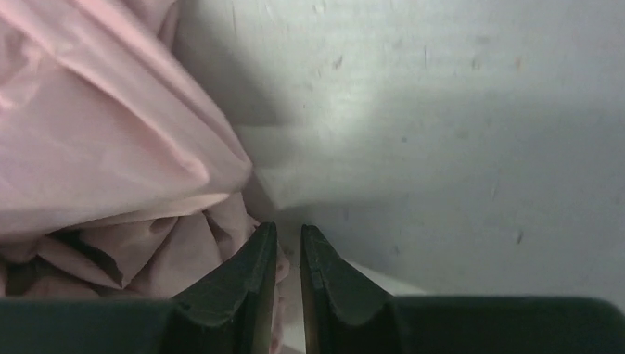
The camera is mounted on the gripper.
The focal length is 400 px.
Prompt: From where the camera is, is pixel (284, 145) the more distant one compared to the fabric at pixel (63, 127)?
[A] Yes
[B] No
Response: [A]

